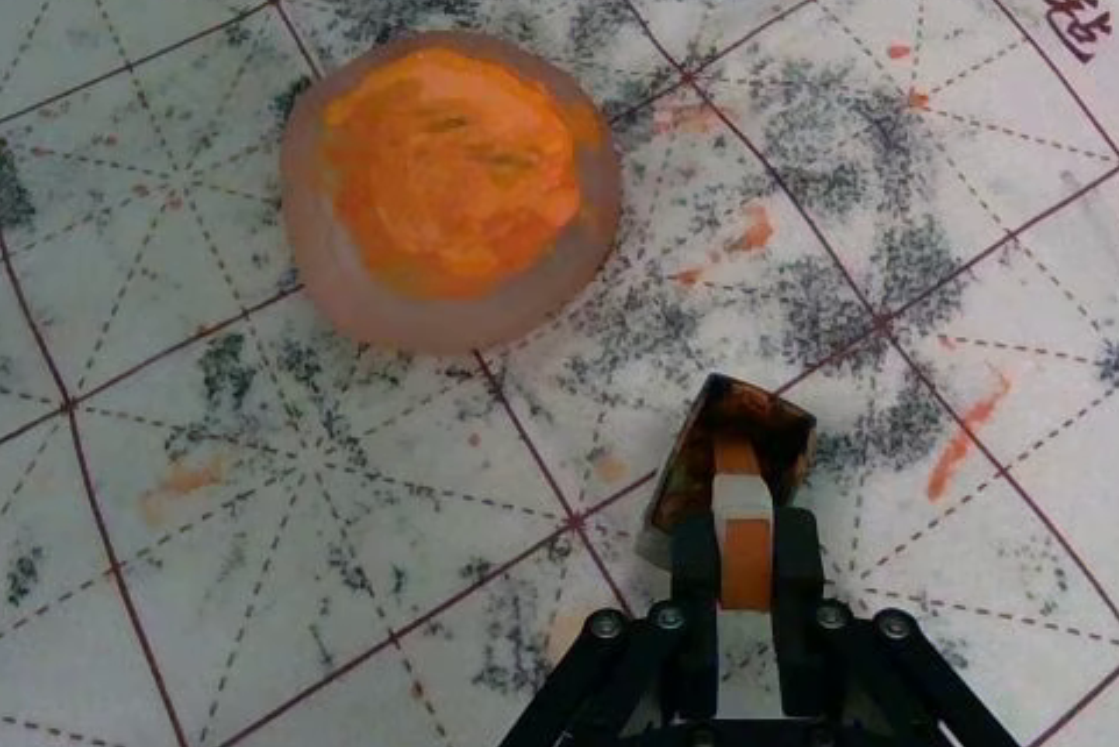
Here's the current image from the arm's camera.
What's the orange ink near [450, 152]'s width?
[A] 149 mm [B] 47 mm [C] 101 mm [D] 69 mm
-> D
